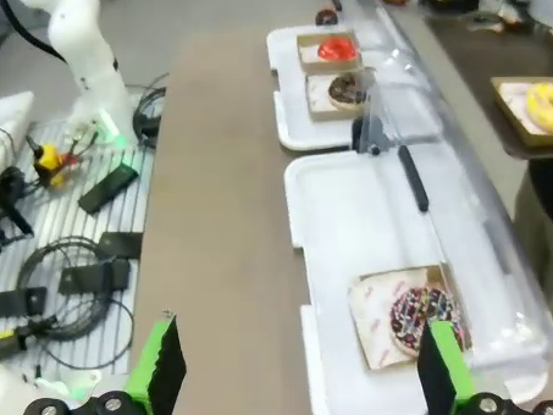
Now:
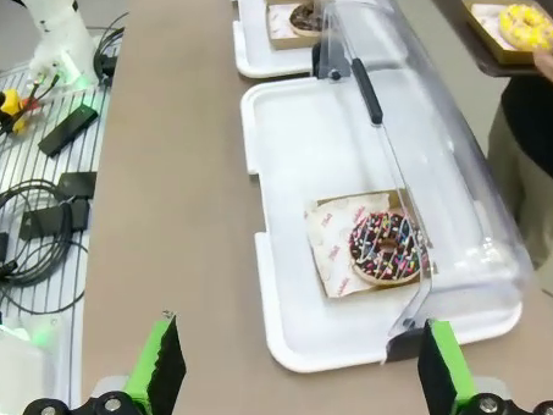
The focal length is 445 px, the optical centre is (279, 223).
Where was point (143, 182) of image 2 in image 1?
[189, 250]
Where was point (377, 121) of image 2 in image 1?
[424, 209]
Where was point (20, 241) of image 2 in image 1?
[59, 296]
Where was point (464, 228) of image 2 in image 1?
[501, 310]
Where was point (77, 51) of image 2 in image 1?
[117, 110]
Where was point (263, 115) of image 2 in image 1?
[305, 188]
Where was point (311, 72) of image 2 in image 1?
[351, 146]
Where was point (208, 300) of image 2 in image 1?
[254, 368]
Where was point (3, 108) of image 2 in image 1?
[41, 161]
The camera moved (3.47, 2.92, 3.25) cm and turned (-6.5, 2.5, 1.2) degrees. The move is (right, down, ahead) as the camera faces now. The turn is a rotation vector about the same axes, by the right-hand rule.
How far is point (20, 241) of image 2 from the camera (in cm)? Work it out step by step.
In image 1: (59, 296)
Lens distortion: too large to triangulate
Depth: about 77.6 cm
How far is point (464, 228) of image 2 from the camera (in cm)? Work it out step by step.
In image 1: (501, 310)
Lens distortion: too large to triangulate
Depth: about 37.0 cm
